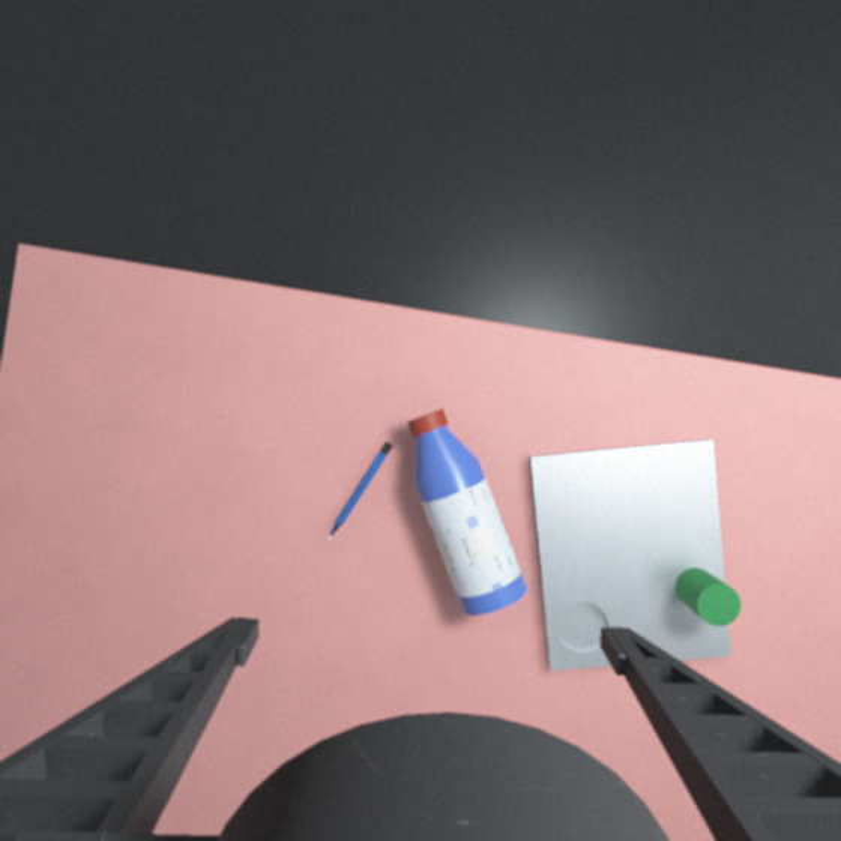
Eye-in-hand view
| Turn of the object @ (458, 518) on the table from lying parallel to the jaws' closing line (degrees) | 68 |
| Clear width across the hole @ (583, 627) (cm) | 4.1 |
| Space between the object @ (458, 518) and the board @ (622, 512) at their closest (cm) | 1.7 |
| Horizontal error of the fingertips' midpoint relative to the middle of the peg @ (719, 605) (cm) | 22.6 |
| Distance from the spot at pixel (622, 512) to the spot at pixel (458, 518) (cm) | 13.9 |
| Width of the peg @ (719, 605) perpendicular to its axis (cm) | 3.2 |
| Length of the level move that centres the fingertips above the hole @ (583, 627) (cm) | 17.2 |
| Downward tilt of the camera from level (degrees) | 87 |
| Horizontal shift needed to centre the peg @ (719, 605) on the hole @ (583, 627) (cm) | 9.5 |
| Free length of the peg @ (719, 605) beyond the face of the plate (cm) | 4.6 |
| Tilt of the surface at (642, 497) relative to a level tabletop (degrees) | 0 |
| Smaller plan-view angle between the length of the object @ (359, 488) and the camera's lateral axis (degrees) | 57 |
